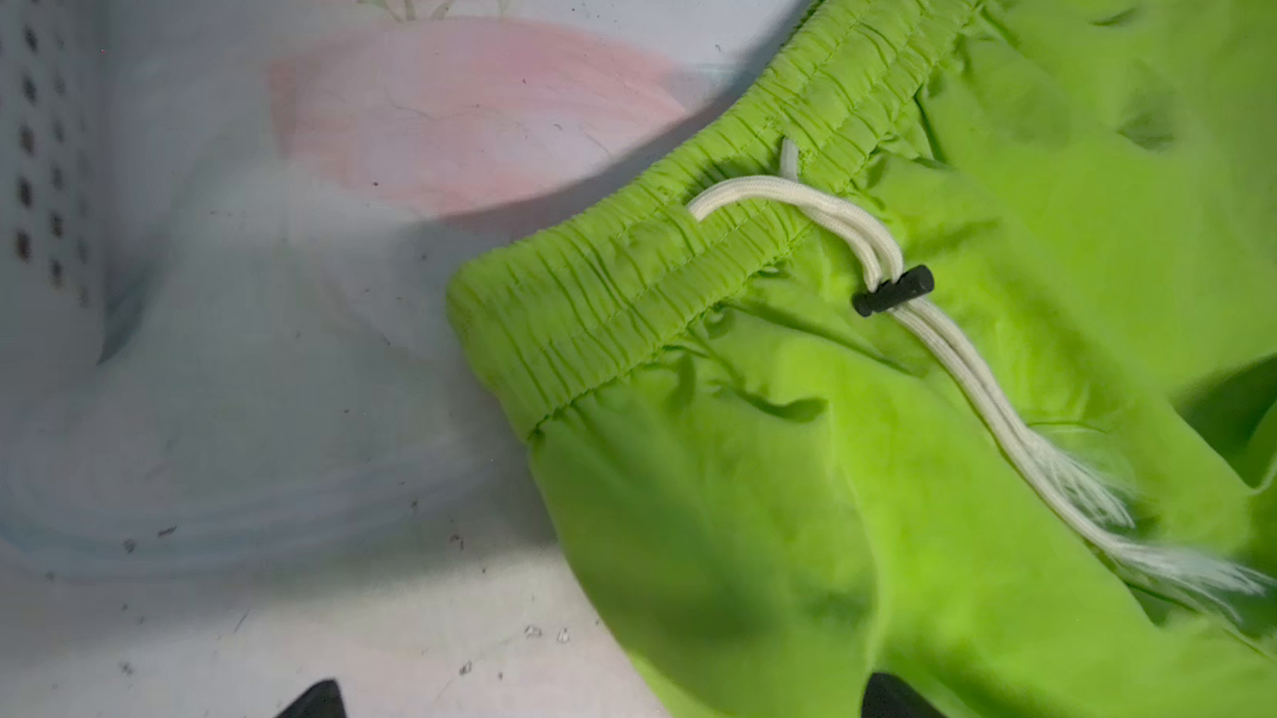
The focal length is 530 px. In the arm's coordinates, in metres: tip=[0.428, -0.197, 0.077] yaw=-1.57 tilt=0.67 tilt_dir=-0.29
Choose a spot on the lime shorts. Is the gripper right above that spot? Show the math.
Lime shorts: at (927, 492)
Going straight down, the gripper lands at: (545, 616)
Offset right in the image ≈ 0.114 m
Offset up in the image ≈ 0.033 m
Image right, in the arm's axes = (cos(yaw), sin(yaw)) = (cos(-1.57), sin(-1.57)) = (0.001, -1.000)
Image up, in the arm's axes = (-sin(yaw), cos(yaw)) = (1.000, 0.001)
Move = offset right × image right + offset up × image up = 0.114 × (0.001, -1.000) + 0.033 × (1.000, 0.001) = (0.033, -0.114) m
Target = tip + move = (0.428, -0.197) + (0.033, -0.114) = (0.461, -0.311) m
Length of the move = √(0.033² + (-0.114)²) = 0.119 m
Lined up (within 0.02 m)? 0.119 ≥ 0.02, so no
